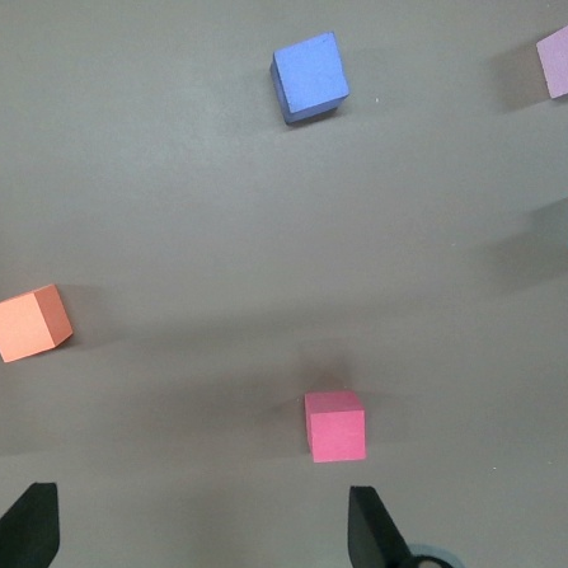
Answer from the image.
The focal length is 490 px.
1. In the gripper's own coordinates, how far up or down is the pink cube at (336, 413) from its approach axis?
Down by 3.1 inches
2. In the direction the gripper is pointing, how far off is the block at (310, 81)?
~12.6 inches
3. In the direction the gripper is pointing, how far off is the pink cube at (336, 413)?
~14.1 inches
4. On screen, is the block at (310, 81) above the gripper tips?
Yes
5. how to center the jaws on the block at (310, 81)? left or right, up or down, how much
Right by 3.1 inches, up by 9.9 inches
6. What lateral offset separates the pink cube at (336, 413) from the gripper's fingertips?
Right by 4.6 inches
